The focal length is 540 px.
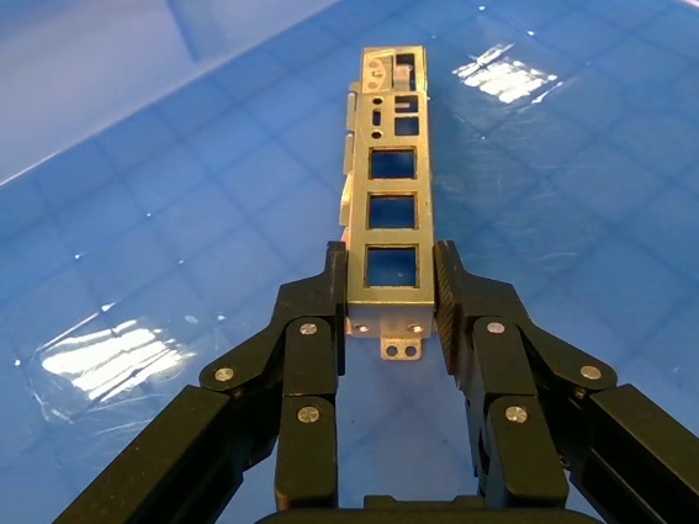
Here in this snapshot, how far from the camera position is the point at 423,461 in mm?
154

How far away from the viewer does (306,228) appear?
0.685ft

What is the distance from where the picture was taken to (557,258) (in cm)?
18.2

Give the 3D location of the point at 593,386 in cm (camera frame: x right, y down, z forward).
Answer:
(4.7, 2.4, 10.3)

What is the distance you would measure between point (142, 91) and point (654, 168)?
9.01 inches

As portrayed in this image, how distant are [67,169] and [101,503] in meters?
0.209

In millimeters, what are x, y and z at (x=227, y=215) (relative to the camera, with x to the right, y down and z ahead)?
(-49, -19, 219)

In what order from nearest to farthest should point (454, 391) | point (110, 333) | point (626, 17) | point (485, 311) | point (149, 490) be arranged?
point (149, 490), point (485, 311), point (454, 391), point (110, 333), point (626, 17)

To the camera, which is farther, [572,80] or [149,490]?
[572,80]

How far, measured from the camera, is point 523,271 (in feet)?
0.596

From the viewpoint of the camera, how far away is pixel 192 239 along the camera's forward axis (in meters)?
0.215

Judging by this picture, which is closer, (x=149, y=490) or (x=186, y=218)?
(x=149, y=490)

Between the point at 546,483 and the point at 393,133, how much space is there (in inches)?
5.43

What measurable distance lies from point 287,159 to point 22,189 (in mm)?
124

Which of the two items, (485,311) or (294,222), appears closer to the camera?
(485,311)

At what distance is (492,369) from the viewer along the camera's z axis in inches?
4.19

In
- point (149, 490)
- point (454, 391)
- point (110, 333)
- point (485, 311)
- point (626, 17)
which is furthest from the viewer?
point (626, 17)

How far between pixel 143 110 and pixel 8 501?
17.8 cm

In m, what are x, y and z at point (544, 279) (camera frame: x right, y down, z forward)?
(0.065, 0.006, 0.179)

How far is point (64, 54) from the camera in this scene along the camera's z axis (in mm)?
234

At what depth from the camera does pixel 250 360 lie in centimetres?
11.4

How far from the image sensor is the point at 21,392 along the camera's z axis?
0.619 ft

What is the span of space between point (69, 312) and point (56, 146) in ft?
0.313
